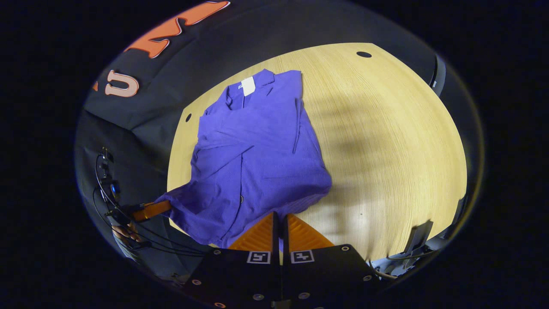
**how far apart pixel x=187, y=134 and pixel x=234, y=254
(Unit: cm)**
About 61.7 centimeters

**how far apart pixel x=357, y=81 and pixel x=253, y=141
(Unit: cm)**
About 31.2 centimeters

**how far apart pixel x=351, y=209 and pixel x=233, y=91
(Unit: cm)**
About 52.9 centimeters

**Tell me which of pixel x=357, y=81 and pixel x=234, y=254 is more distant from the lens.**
Pixel x=357, y=81

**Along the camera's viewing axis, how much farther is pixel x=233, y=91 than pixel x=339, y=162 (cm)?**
About 19.9 centimeters

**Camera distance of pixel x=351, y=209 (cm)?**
About 19.8 centimeters

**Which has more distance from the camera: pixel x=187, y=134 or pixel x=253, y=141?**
Pixel x=187, y=134

